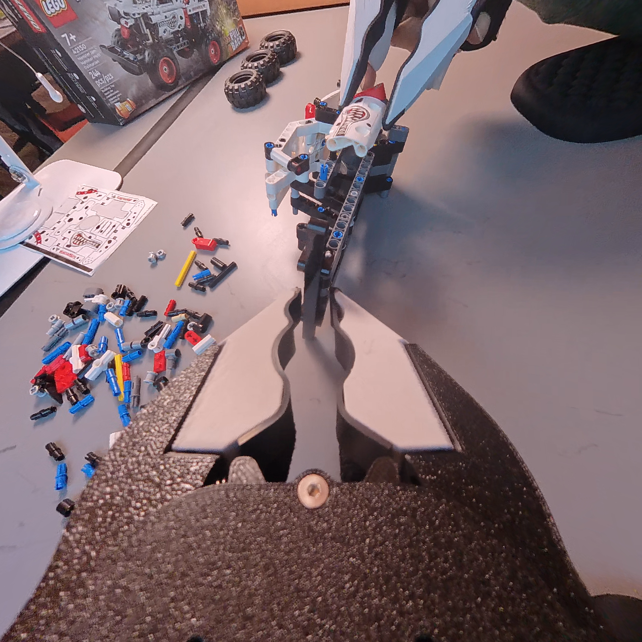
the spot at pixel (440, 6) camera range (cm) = 15.2
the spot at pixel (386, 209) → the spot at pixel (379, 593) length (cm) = 25.2
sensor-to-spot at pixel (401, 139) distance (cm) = 20.0
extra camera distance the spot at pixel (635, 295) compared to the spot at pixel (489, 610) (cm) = 13.3
